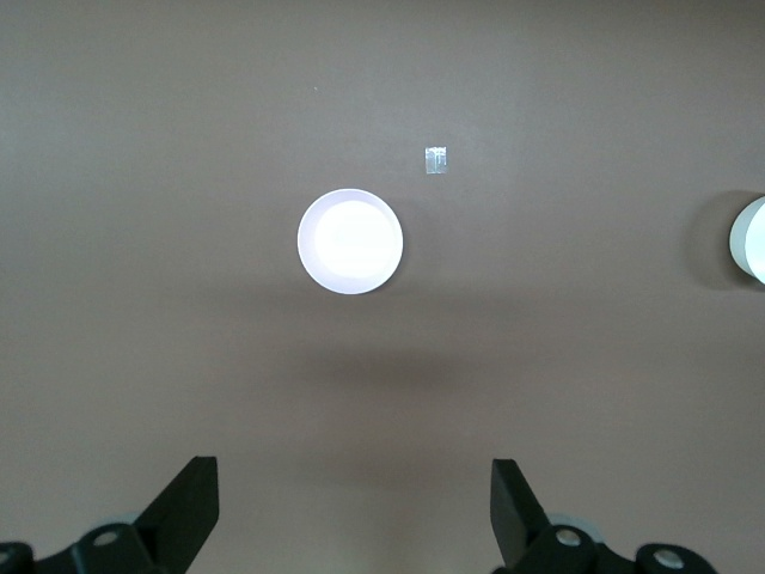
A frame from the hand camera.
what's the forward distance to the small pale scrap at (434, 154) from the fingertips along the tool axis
around 15.6 inches
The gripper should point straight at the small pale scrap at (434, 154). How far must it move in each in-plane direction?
right by 2.6 inches, up by 7.5 inches
